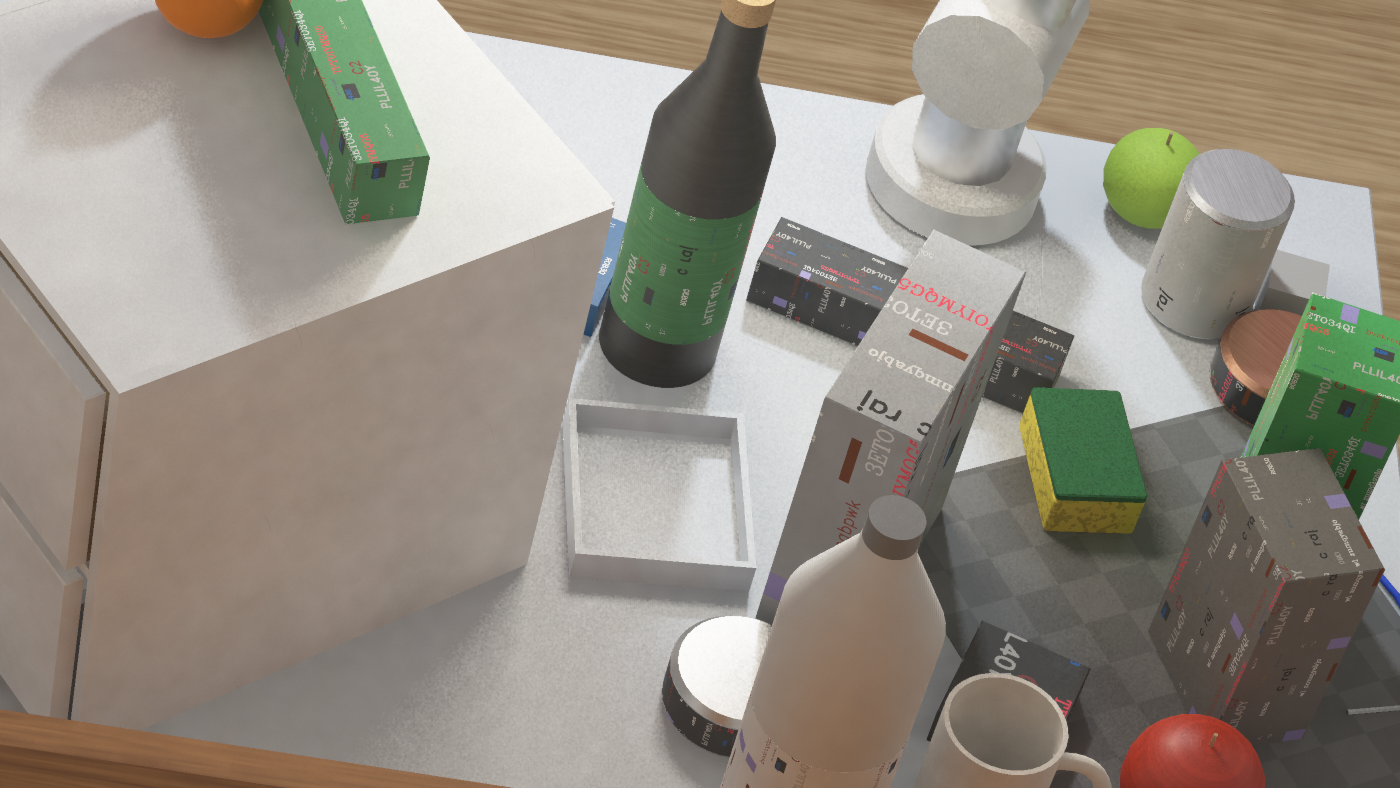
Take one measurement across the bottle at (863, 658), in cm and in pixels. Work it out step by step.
True size ~ 8.6 cm
Opposite edges: (771, 629), (929, 680)
Size in pixels = sqrt((929 - 771)**2 + (680 - 629)**2) = 166 px
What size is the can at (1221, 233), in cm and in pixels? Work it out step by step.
True size ~ 12.6 cm
Opposite edges: (1181, 333), (1253, 154)
Size in pixels = sqrt((1253 - 1181)**2 + (333 - 154)**2) = 193 px
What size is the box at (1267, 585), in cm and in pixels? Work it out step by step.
True size ~ 16.8 cm
Opposite edges: (1205, 714), (1328, 463)
Size in pixels = sqrt((1328 - 1205)**2 + (714 - 463)**2) = 280 px
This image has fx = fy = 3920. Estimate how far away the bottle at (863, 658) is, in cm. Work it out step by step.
Distance from the camera = focal length * true size / size in pixels = 3920 * 8.6 / 166 = 203.1 cm
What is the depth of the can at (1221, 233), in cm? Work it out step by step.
Distance from the camera = focal length * true size / size in pixels = 3920 * 12.6 / 193 = 255.9 cm
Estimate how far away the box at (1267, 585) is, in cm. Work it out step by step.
Distance from the camera = focal length * true size / size in pixels = 3920 * 16.8 / 280 = 235.2 cm
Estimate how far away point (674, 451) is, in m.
2.416
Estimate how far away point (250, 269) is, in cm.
203.8
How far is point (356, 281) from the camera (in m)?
2.046
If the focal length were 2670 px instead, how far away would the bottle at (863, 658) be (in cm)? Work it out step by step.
Distance from the camera = focal length * true size / size in pixels = 2670 * 8.6 / 166 = 138.3 cm
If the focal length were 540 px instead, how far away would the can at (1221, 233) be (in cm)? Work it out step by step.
Distance from the camera = focal length * true size / size in pixels = 540 * 12.6 / 193 = 35.3 cm
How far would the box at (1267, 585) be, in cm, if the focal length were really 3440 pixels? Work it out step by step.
Distance from the camera = focal length * true size / size in pixels = 3440 * 16.8 / 280 = 206.4 cm
